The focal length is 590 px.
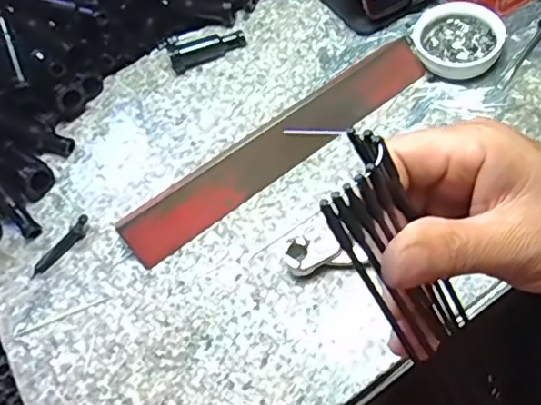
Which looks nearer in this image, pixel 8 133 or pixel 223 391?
pixel 223 391

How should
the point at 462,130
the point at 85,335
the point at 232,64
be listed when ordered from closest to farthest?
1. the point at 462,130
2. the point at 85,335
3. the point at 232,64

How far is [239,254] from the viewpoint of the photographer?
0.432m

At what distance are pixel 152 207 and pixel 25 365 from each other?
0.410ft

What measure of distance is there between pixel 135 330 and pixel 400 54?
0.966ft

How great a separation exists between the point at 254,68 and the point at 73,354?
26.4cm

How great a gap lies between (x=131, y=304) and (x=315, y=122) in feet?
0.608

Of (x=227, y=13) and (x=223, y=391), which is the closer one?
(x=223, y=391)

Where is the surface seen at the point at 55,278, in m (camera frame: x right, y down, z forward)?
(-0.146, 0.051, 0.458)

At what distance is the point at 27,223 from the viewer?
0.477m

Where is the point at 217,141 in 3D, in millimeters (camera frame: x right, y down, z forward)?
(-40, -50, 492)

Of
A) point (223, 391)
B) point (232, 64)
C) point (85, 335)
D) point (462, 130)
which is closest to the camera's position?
point (462, 130)

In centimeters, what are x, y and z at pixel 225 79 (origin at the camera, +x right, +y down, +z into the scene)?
(-3.7, -10.8, 52.9)

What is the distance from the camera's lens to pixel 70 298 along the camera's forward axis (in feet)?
1.466

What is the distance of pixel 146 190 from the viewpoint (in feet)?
1.581

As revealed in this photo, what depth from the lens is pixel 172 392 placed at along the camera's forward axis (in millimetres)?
392

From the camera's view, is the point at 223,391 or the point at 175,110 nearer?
the point at 223,391

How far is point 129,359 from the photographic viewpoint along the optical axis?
41.2 centimetres

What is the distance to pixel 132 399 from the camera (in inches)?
15.62

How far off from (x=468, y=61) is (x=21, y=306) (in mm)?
376

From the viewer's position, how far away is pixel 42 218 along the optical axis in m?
0.488

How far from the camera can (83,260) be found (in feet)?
1.511

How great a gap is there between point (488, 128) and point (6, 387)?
14.00 inches
